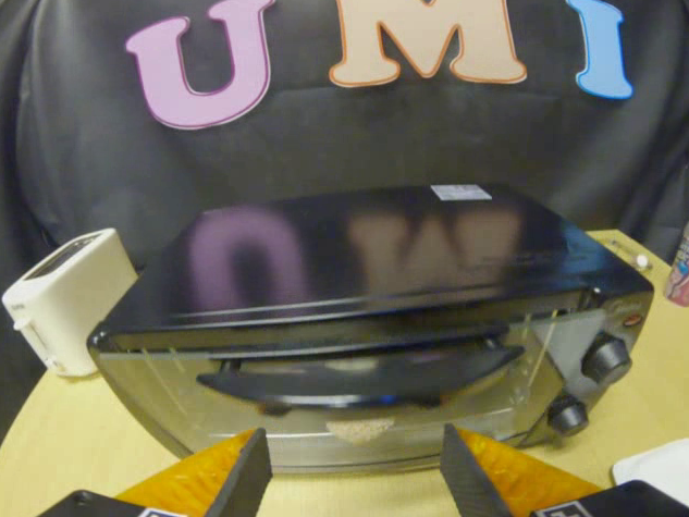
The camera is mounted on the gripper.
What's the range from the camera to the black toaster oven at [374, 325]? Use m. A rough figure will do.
0.15 meters.
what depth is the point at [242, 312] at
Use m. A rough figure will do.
0.16 meters.
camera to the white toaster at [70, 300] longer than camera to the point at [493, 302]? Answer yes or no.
Yes.
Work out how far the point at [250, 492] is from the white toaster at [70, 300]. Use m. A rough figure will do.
0.38 meters.
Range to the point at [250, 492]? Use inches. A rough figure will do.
4 inches.
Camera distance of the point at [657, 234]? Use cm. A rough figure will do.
68 centimeters.
